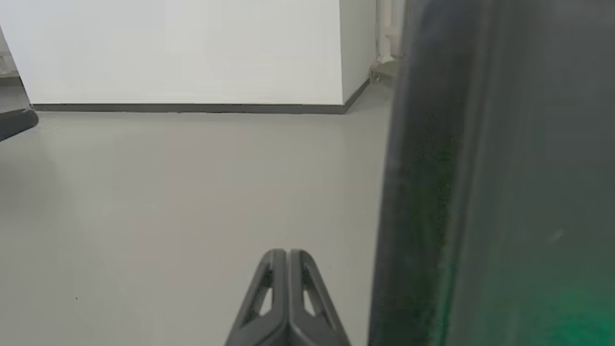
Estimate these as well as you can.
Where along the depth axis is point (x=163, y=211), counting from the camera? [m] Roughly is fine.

1.00 meters

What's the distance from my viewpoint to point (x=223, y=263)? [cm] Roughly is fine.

81 centimeters

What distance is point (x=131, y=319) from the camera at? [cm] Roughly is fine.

67 centimeters

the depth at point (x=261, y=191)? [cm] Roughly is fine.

107 centimeters

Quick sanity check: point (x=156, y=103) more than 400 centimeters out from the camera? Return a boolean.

false

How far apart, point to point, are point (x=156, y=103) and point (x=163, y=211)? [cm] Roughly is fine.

85 centimeters

